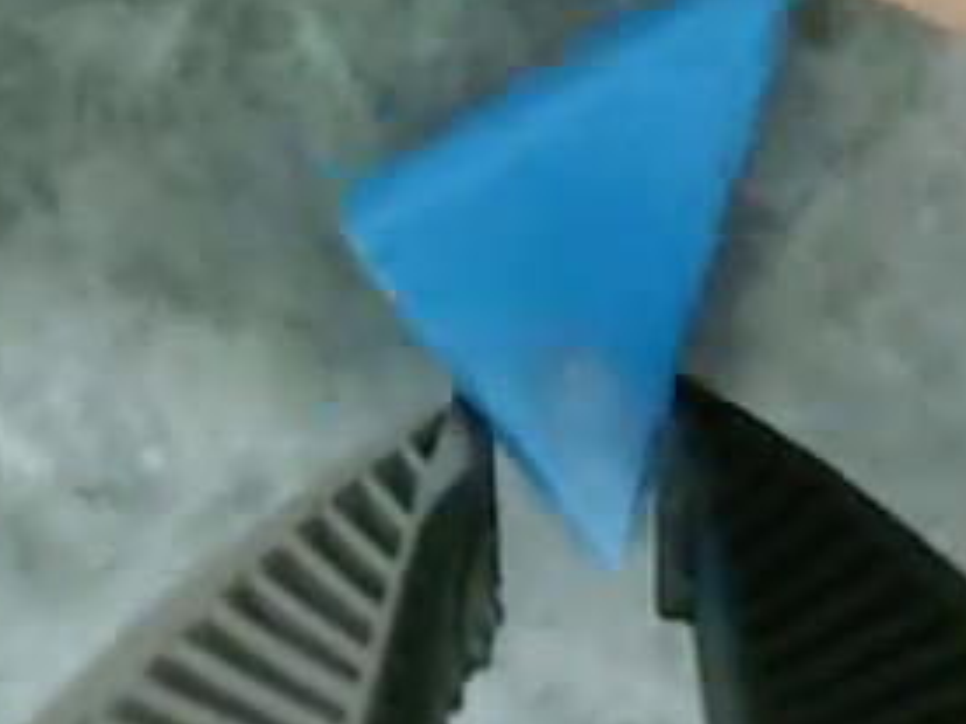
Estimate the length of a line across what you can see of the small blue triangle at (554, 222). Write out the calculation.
True size ≈ 2.4 cm
Endpoints: (372, 169), (711, 268)
Size in the image = sqrt((711 - 372)^2 + (268 - 169)^2) = 353 px
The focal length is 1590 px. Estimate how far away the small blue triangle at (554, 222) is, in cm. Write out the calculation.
Depth = focal length * true size / size in the image = 1590 * 2.4 / 353 = 10.8 cm
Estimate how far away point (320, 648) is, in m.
0.095
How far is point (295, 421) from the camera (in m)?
0.126
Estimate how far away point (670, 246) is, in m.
0.108
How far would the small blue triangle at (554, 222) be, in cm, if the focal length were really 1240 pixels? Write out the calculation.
Depth = focal length * true size / size in the image = 1240 * 2.4 / 353 = 8.4 cm
